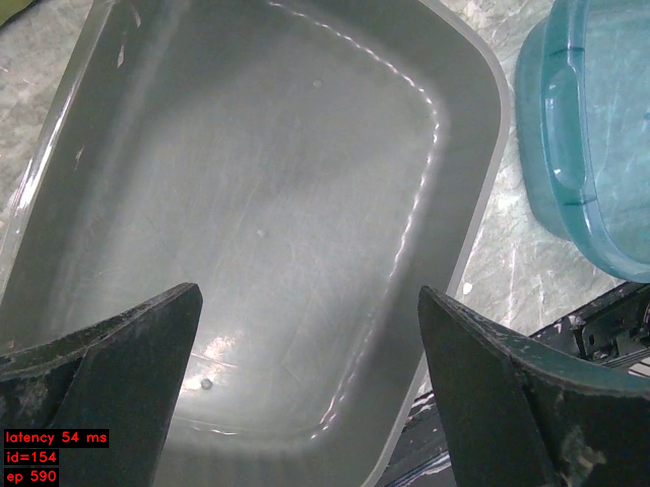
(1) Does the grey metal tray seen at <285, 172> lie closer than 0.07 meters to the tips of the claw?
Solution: no
